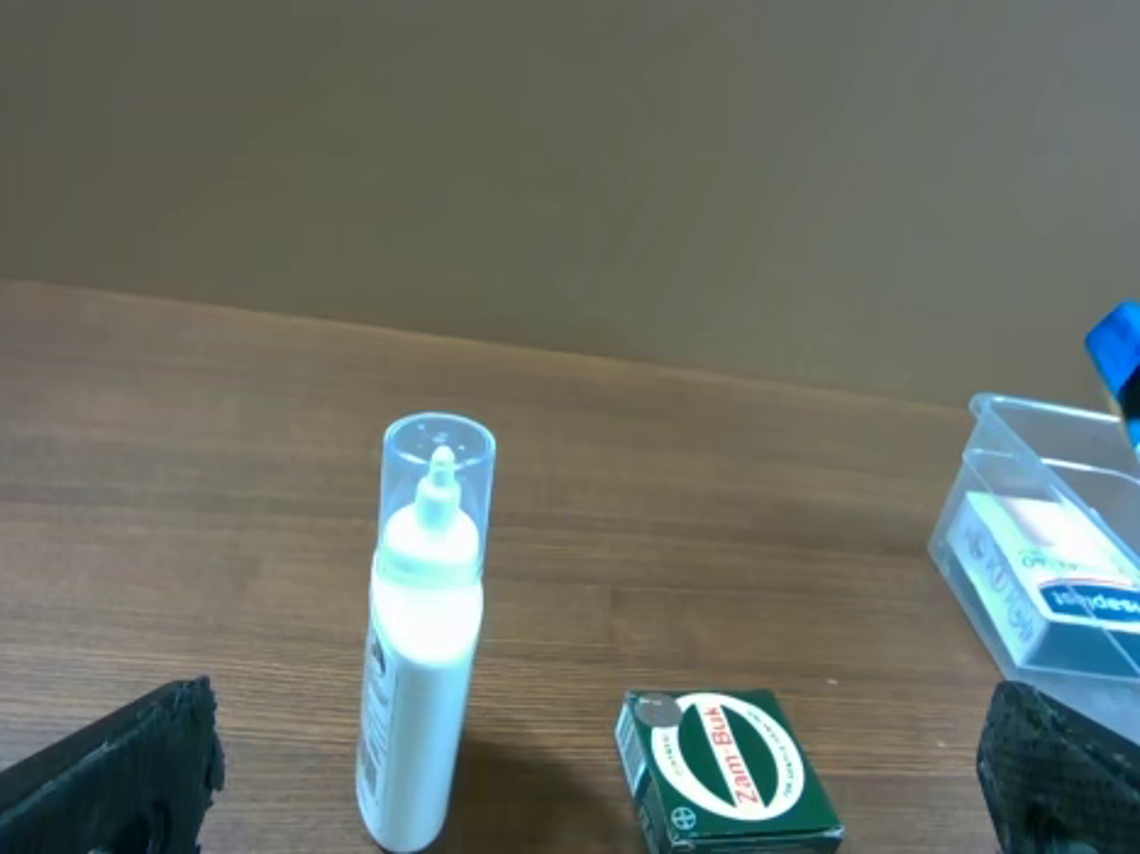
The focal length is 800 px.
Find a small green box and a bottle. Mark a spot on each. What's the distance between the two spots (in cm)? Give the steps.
Small green box: pixel (735, 813), depth ≈ 26.1 cm
Bottle: pixel (438, 462), depth ≈ 19.3 cm
Offset across the image ≈ 14.5 cm
Depth offset = 26.1 - 19.3 = 6.8 cm
Total distance = sqrt(offset across the image^2 + depth offset^2) = sqrt(14.5^2 + 6.8^2) = 16.0 cm
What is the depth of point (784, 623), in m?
0.393
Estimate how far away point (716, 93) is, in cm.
53.7
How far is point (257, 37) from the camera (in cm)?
49.3
